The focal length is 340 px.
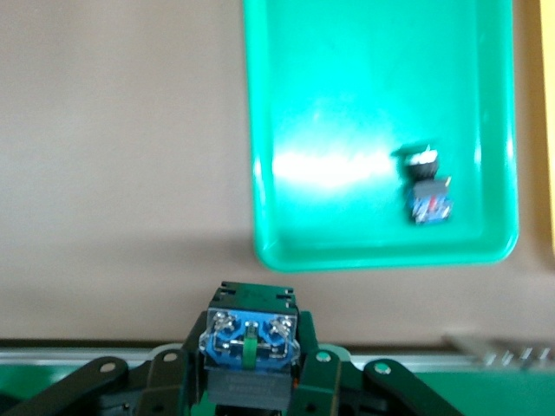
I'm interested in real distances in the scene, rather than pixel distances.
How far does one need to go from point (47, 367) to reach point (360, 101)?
15.18 inches

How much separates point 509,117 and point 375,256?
18.5cm

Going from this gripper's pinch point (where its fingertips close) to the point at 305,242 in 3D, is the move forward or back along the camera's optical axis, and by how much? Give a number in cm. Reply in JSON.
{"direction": "forward", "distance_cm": 18.5}

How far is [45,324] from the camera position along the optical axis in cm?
36.3

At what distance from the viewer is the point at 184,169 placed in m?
0.354

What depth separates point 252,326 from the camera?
4.71 inches

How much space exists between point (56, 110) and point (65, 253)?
154mm

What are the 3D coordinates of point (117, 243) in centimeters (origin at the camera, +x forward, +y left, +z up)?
(35.8, 17.4, -3.6)

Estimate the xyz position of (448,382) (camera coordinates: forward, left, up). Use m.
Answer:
(0.278, -0.141, -0.145)

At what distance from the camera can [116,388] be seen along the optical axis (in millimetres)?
104

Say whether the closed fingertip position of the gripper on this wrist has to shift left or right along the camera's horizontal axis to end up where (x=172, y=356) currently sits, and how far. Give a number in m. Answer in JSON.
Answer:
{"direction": "left", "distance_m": 0.027}

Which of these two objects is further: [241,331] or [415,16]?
[415,16]

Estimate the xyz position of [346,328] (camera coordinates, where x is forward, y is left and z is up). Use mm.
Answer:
(352, -70, -125)

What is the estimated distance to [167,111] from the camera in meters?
0.353

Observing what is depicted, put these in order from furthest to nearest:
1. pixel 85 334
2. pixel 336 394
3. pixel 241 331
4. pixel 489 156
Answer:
1. pixel 85 334
2. pixel 489 156
3. pixel 241 331
4. pixel 336 394

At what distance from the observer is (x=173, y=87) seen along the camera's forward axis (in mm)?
352

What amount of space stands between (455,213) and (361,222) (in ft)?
0.320

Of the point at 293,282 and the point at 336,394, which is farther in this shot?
the point at 293,282

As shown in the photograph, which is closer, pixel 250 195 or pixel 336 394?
pixel 336 394

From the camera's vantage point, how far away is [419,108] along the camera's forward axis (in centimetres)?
34.3

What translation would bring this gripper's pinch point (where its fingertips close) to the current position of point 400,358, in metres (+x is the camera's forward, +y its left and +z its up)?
(0.136, -0.119, -0.074)

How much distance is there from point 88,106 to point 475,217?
0.424m

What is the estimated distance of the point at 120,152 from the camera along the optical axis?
0.356 m

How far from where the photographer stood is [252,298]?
134 mm

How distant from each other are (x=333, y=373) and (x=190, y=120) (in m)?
0.306

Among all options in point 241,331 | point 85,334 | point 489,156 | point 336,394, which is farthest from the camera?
point 85,334

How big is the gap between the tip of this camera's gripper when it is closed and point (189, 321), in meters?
0.220
